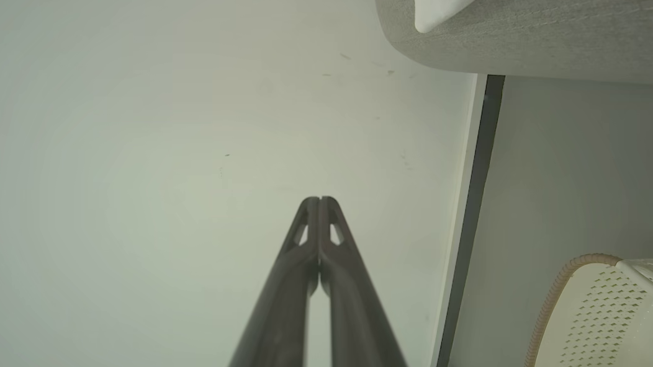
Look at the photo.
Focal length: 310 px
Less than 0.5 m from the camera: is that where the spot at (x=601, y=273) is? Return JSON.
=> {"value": true}
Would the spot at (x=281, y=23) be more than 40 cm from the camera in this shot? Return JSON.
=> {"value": true}
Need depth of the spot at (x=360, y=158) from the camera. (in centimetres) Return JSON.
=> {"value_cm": 67.7}
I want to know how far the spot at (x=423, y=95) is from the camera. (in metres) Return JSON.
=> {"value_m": 0.637}
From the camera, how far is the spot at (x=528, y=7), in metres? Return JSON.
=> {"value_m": 0.178}
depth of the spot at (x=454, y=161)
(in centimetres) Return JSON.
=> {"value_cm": 70.6}
